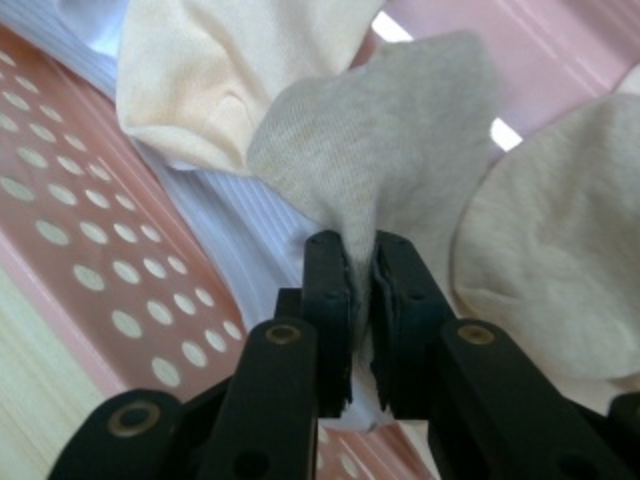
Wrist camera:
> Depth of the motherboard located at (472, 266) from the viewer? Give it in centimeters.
I don't see any motherboard in this image.
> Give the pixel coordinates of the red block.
I can't spot any red block.
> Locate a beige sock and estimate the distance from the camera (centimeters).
(585, 249), 13.0 cm
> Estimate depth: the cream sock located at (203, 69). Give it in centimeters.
14.7 cm
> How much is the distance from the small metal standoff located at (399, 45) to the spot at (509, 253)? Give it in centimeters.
This image doesn't seem to have a small metal standoff in it.
